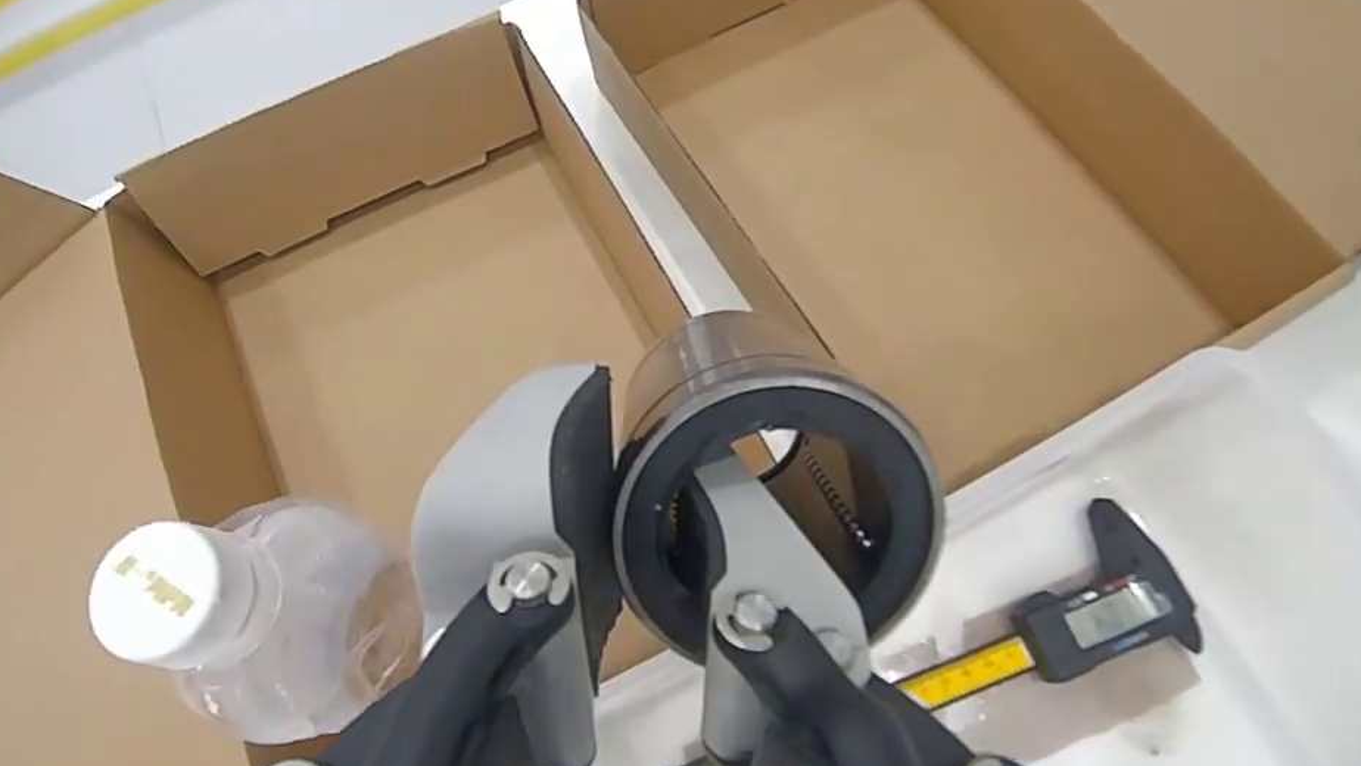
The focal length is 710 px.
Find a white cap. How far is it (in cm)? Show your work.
Position in the image: (170, 600)
Opposite edges: (94, 576), (251, 614)
Apparent size = sqrt((251 - 94)^2 + (614 - 576)^2) = 162 px
Actual size ≈ 3.3 cm
Distance = focal length * actual size / apparent size = 710 * 3.3 / 162 = 14.5 cm
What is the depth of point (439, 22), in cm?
160.4
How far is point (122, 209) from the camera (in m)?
0.341
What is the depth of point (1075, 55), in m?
0.353
